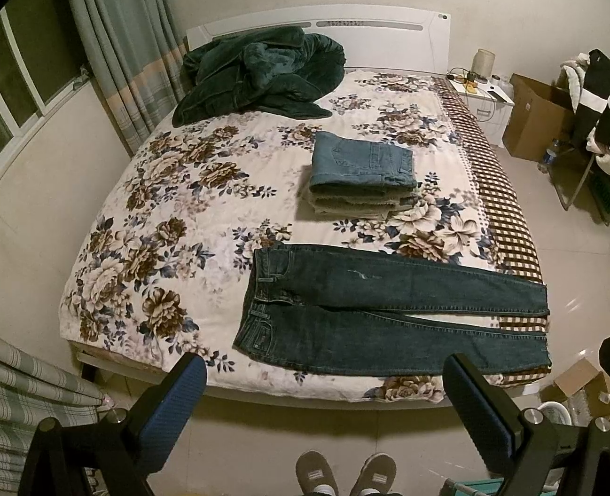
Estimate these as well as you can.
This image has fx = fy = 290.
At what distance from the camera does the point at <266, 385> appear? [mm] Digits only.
750

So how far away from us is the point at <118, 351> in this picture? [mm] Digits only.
839

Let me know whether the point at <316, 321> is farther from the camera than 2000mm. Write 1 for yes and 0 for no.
0

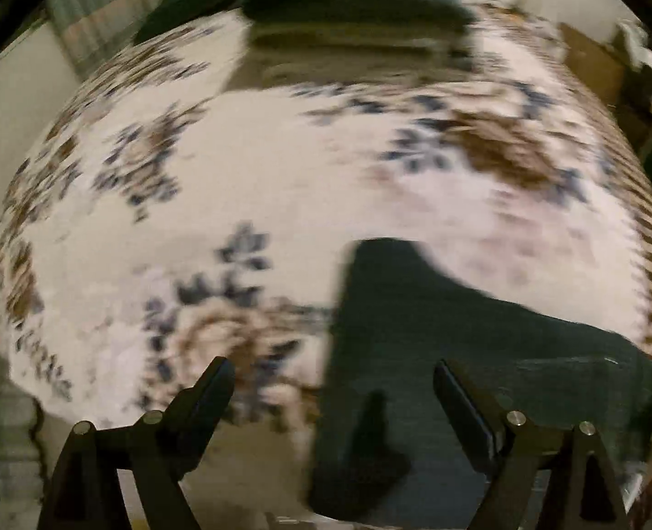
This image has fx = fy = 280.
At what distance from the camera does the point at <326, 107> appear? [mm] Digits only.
304

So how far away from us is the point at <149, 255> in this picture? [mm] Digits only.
244

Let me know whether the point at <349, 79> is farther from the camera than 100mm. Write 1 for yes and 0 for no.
1

